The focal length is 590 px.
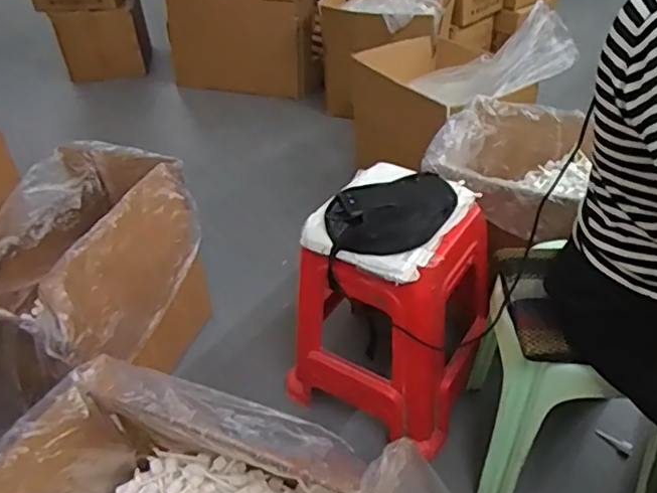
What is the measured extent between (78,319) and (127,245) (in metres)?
0.219

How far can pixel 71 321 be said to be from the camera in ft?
3.347

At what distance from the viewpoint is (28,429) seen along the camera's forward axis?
806mm

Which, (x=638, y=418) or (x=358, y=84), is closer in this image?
(x=638, y=418)

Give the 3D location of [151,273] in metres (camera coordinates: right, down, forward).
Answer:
(-0.368, 0.054, 1.293)

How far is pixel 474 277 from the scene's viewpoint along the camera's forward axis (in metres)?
1.222

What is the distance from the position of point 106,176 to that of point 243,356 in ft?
1.781

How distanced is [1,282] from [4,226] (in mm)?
126

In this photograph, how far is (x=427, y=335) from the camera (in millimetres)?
1069

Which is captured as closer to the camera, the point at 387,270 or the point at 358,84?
the point at 387,270

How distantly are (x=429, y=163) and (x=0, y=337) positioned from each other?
0.849 m

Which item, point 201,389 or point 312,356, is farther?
point 312,356

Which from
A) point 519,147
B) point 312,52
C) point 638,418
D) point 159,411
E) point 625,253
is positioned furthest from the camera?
point 312,52

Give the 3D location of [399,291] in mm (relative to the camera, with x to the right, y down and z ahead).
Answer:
(124, 76, 1008)

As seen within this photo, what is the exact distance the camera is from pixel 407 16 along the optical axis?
6.840 ft

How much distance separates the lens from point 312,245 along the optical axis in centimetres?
109.5

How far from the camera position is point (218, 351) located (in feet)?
5.094

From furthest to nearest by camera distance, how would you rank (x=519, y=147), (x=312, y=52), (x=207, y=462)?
(x=312, y=52) > (x=519, y=147) > (x=207, y=462)

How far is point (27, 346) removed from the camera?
1011 mm

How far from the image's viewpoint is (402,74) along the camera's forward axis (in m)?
1.917

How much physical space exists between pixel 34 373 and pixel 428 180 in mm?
765

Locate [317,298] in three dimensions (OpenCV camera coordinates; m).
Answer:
(-0.019, 0.101, 1.180)

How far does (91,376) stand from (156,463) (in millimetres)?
189
